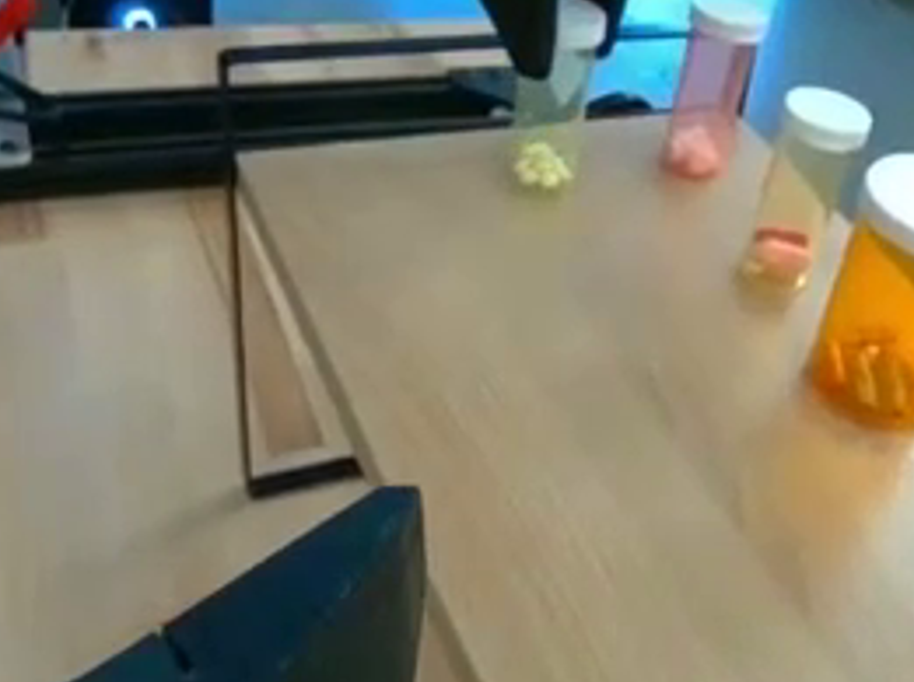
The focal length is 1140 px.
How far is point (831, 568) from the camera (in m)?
0.28
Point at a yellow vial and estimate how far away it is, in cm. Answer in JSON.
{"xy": [544, 159], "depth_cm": 38.3}
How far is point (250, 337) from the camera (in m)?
0.52
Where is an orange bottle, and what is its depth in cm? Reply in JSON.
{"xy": [905, 292], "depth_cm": 29.6}
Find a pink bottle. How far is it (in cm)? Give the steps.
Location: (709, 96)
Edges: (694, 175), (730, 4)
Span in the image = sqrt((730 - 694)**2 + (175 - 4)**2) = 175 px
Actual span ~ 6.1 cm
Depth = focal length * actual span / span in the image = 1140 * 6.1 / 175 = 39.7 cm
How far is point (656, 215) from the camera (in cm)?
38.5
